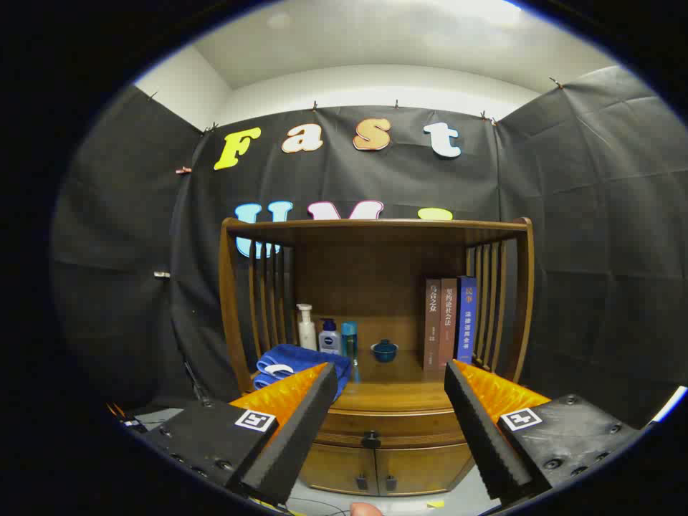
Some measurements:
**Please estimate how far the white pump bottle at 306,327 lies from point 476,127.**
Around 55.1 inches.

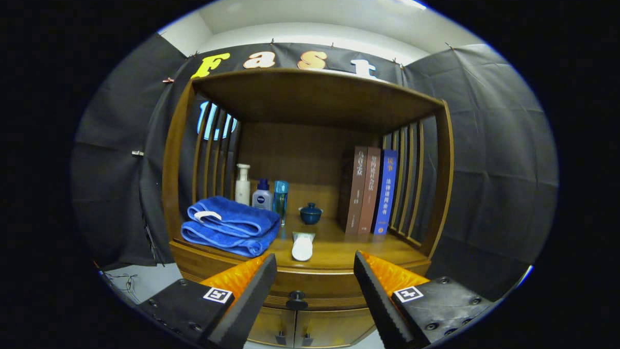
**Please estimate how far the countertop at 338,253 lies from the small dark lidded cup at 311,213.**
Around 7.5 inches.

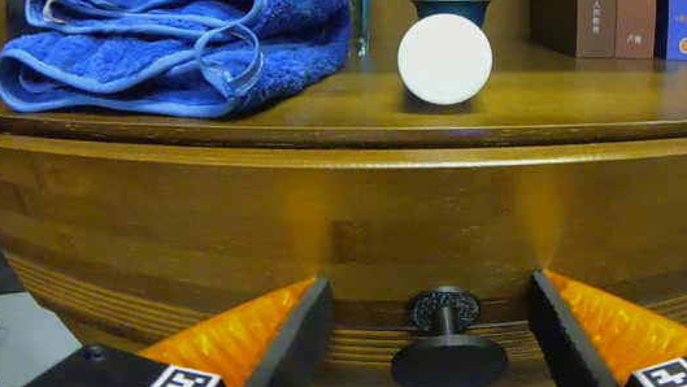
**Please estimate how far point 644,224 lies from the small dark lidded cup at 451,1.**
Around 11.0 inches.

